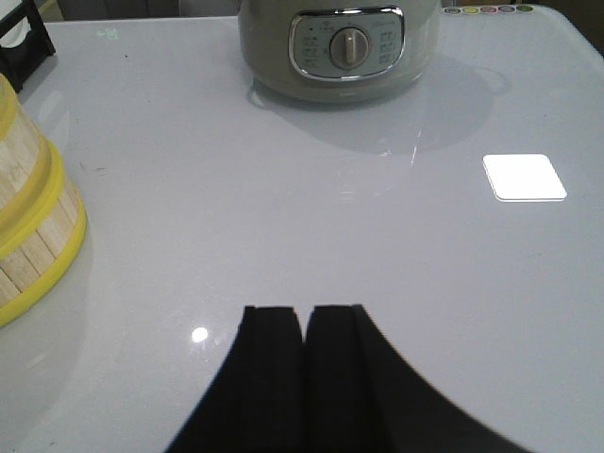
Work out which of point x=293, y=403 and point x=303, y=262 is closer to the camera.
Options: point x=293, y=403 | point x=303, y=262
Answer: point x=293, y=403
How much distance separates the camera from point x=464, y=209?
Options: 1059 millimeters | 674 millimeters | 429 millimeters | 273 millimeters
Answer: 429 millimeters
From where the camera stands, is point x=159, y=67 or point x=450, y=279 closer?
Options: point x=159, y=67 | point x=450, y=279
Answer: point x=450, y=279
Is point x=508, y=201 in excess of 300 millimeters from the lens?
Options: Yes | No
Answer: Yes
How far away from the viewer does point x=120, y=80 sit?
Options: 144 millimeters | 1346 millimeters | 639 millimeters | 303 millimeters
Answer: 639 millimeters
